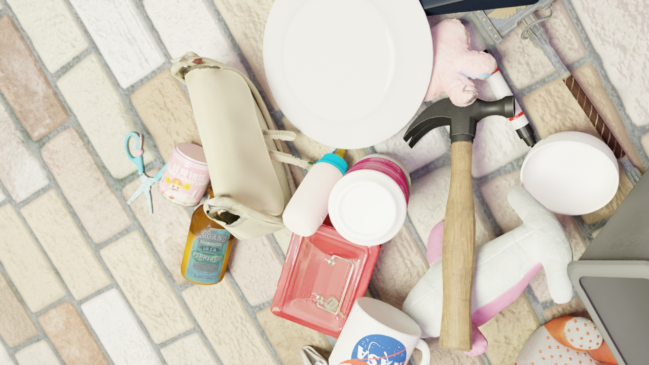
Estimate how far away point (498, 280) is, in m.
0.54
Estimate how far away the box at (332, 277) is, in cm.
66.6
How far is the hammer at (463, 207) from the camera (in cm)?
56.4
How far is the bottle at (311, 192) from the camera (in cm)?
62.7
